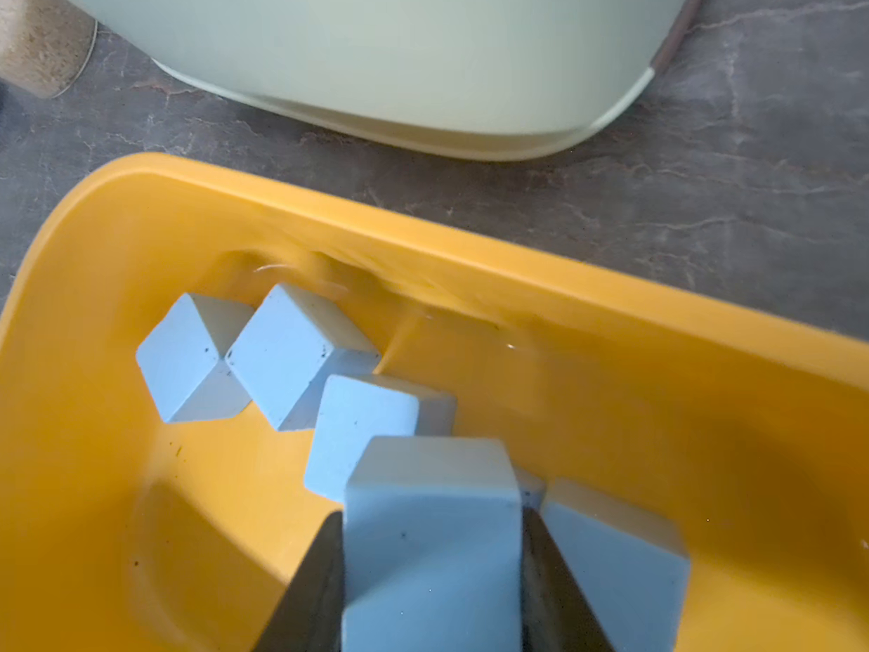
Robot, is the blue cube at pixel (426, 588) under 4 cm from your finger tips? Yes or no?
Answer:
yes
